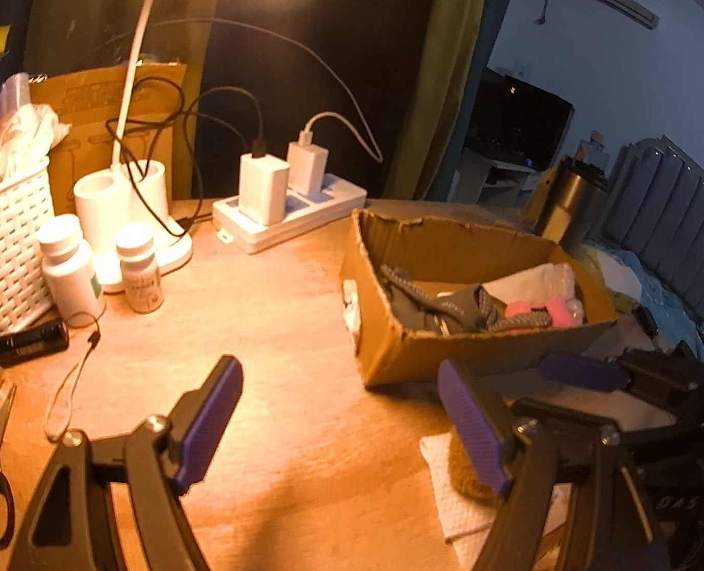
Prompt: What depth does the camera see the tabletop @ (x=289, y=442) at? Tell me briefly.
Response: In camera coordinates, the tabletop @ (x=289, y=442) has a depth of 163 millimeters.

Prompt: How far is the desk lamp @ (x=128, y=90) located from point (x=574, y=388)? Tell me briefly.
Response: The distance from the desk lamp @ (x=128, y=90) to point (x=574, y=388) is 483 millimeters.

Prompt: Point (x=334, y=335) — depth? Tell me briefly.
Response: The distance from the camera to point (x=334, y=335) is 236 millimeters.

Prompt: From the camera, how far is the desk lamp @ (x=128, y=90)? Tell me briefly.
Response: The desk lamp @ (x=128, y=90) has a depth from the camera of 170 millimeters.

Prompt: Is it the case that point (x=242, y=250) lies farther from the camera than point (x=183, y=333)? True or false?
Response: true

Prompt: How far from the camera would you say point (x=578, y=148) is? Tell me briefly.
Response: Point (x=578, y=148) lies at roughly 400 millimeters from the camera.

